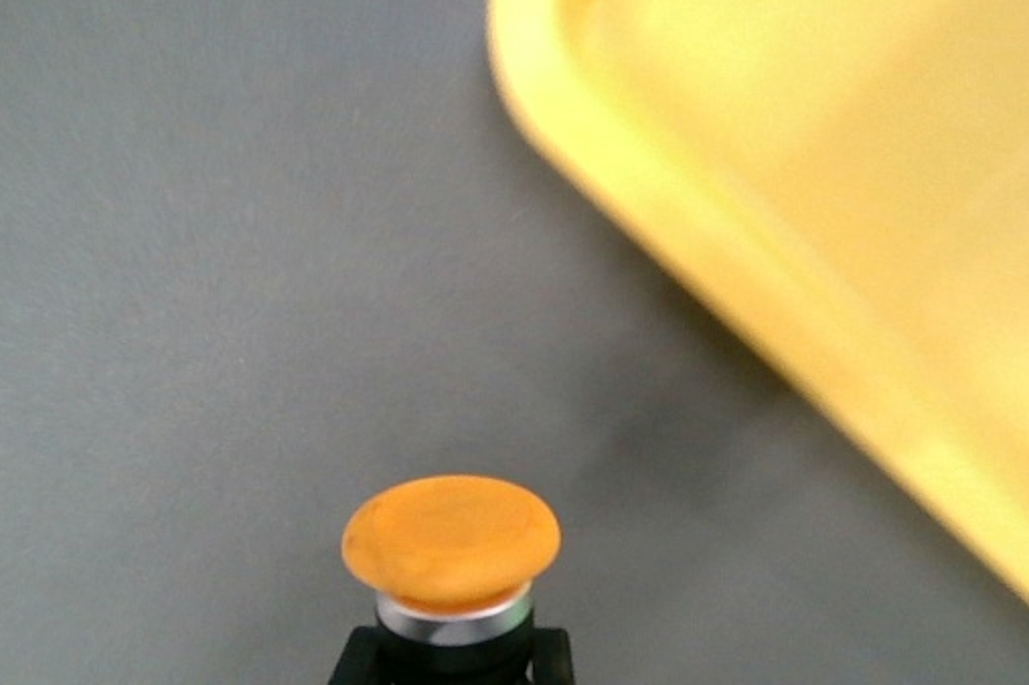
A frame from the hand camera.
What's the grasp width for the orange-yellow button?
a) 0.04 metres b) 0.08 metres
a) 0.04 metres

Camera distance of the orange-yellow button?
a) 0.48 metres b) 0.14 metres c) 0.21 metres d) 0.32 metres
b) 0.14 metres

